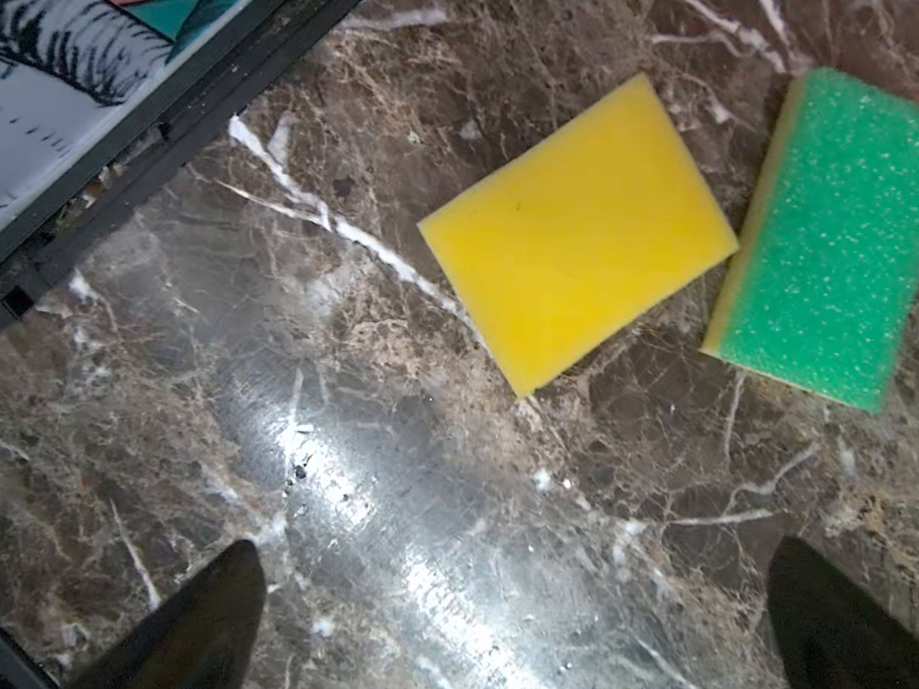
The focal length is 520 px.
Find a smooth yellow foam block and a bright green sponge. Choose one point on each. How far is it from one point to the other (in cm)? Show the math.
Smooth yellow foam block: at (595, 222), depth ≈ 18.9 cm
Bright green sponge: at (863, 155), depth ≈ 20.5 cm
Gap across the image ≈ 11.1 cm
Depth gap = 20.5 - 18.9 = 1.6 cm
Total distance = √(gap across the image² + depth gap²) = √(11.1² + 1.6²) = 11.2 cm
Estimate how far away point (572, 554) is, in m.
0.22
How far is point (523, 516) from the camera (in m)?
0.22
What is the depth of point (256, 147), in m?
0.21
